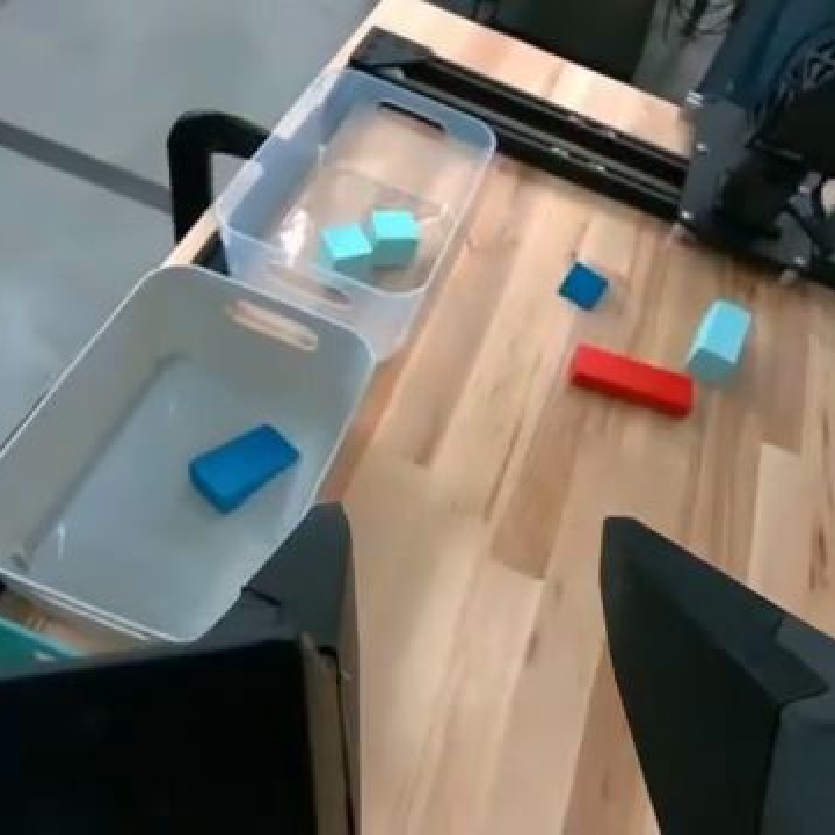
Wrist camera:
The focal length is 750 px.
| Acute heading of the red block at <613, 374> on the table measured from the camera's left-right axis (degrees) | 14 |
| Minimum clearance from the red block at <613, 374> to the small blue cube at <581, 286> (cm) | 5.0 |
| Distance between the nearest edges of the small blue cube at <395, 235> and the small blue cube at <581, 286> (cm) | 11.8 |
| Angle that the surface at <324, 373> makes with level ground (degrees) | 78 |
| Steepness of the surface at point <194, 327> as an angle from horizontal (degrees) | 82 |
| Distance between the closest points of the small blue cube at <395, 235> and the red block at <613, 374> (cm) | 13.6 |
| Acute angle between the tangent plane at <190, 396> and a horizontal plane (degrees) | 2 |
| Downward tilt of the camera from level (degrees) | 57 |
